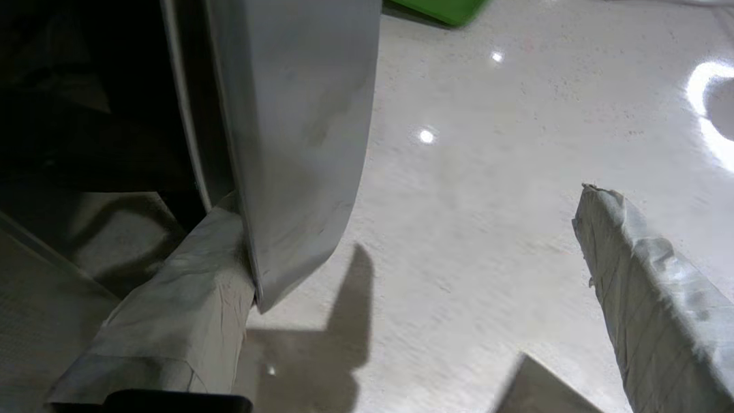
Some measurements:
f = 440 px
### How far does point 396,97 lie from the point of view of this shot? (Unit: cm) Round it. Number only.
36

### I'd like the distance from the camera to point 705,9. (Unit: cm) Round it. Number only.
48

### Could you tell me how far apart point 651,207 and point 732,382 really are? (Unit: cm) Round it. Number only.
34

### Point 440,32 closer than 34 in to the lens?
Yep

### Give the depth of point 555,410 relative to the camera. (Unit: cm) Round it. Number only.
27

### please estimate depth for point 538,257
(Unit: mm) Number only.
318

